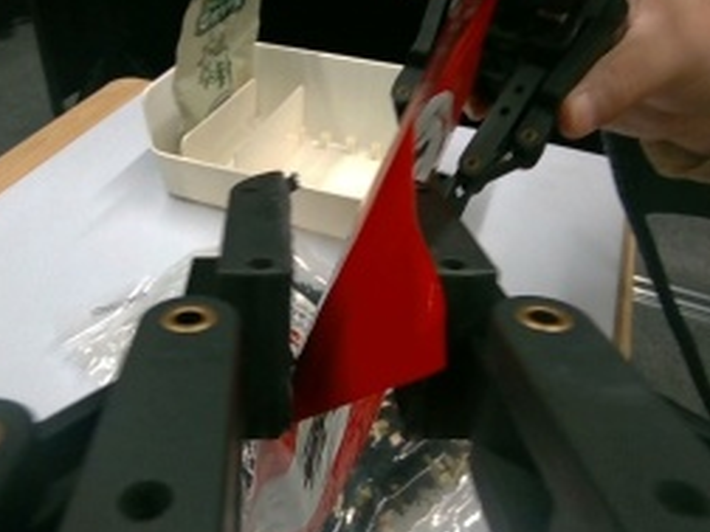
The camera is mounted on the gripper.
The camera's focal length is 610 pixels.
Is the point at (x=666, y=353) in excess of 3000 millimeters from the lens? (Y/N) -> N
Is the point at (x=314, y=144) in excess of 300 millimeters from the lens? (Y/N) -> Y
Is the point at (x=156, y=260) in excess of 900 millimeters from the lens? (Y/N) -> N
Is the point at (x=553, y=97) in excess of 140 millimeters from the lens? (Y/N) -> Y
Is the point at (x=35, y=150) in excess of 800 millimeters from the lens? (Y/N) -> N
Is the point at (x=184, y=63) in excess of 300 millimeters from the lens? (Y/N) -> Y
